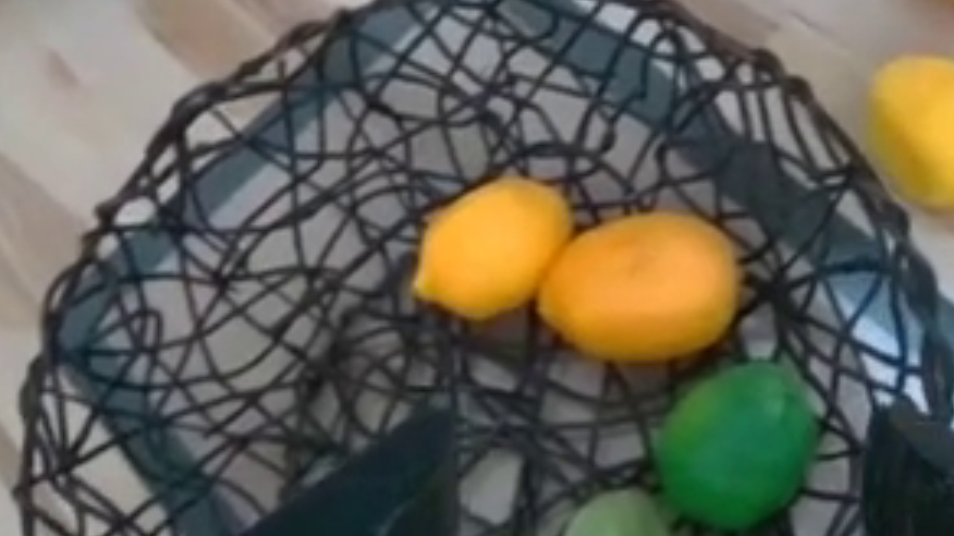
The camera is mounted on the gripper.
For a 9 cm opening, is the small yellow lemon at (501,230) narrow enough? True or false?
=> True.
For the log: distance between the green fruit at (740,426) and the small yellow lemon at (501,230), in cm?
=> 12.2 cm.
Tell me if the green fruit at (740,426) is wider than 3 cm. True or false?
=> True.
